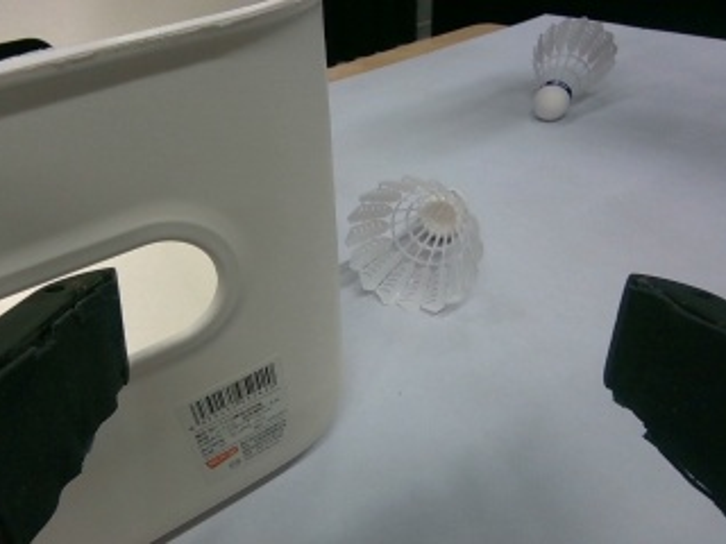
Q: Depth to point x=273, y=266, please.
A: The camera is separated from point x=273, y=266 by 11.8 centimetres.
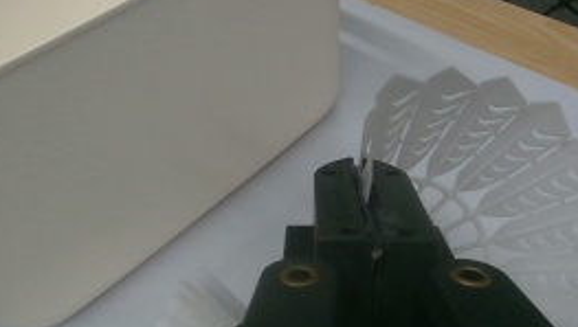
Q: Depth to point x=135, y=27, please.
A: The camera is separated from point x=135, y=27 by 17.5 centimetres.
